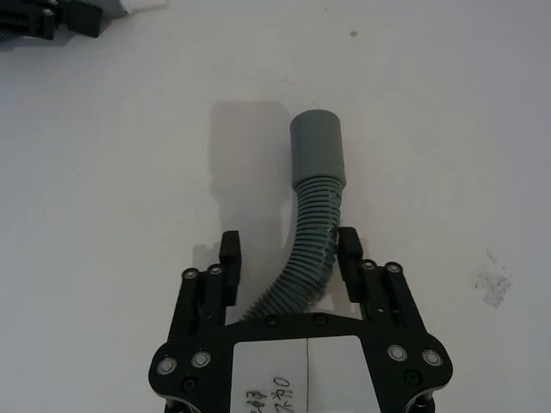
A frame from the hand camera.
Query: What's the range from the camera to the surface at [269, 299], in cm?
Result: 15.7 centimeters or so.
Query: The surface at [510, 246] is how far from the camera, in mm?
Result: I'd estimate 171 millimeters.
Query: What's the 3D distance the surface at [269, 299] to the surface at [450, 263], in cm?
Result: roughly 9.2 centimeters
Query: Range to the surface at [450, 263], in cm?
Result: About 16.8 centimeters from the camera.
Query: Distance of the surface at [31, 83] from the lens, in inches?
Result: Looks like 7.9 inches.
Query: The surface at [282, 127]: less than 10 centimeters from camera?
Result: no
